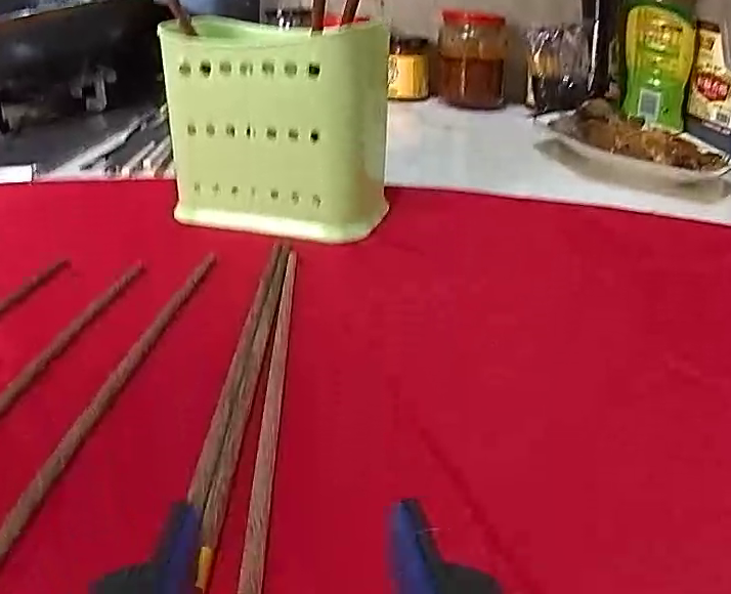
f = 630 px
The estimated depth of the spot at pixel [320, 290] from the camera is 0.342 m.
From where the picture was taken, the spot at pixel [725, 523] is about 0.200 m away.
Measured in 3D, the distance from the spot at pixel [291, 14] to the spot at pixel [320, 290] is 0.603 m.
